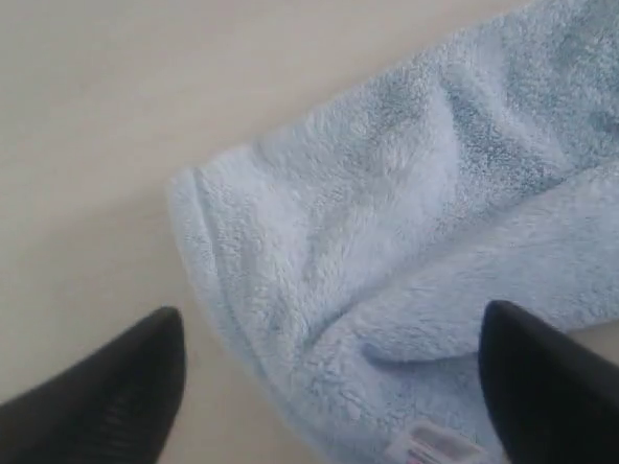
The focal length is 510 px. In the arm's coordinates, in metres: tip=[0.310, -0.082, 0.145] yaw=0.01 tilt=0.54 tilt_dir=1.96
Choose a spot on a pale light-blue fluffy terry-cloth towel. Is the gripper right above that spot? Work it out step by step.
Pale light-blue fluffy terry-cloth towel: at (496, 167)
Spot straight below the gripper: (391, 333)
Offset right in the picture ≈ 0.051 m
Offset up in the picture ≈ 0.083 m
Picture right, in the arm's axes = (cos(yaw), sin(yaw)) = (cos(0.01), sin(0.01)) = (1.000, 0.010)
Picture up, in the arm's axes = (-sin(yaw), cos(yaw)) = (-0.010, 1.000)
Move = offset right × picture right + offset up × picture up = 0.051 × (1.000, 0.010) + 0.083 × (-0.010, 1.000) = (0.050, 0.084) m
Target = tip + move = (0.310, -0.082) + (0.050, 0.084) = (0.360, 0.002) m
Distance to move = √(0.050² + 0.084²) = 0.098 m
Lined up (within 0.02 m)? 0.098 ≥ 0.02, so no
